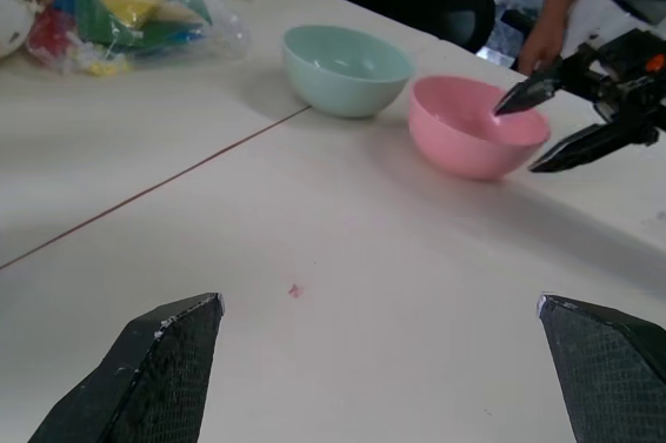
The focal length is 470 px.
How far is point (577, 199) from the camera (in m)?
0.438
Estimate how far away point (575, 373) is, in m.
0.086
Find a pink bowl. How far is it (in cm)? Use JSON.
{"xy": [479, 123], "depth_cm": 43.9}
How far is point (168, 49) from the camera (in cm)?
42.8
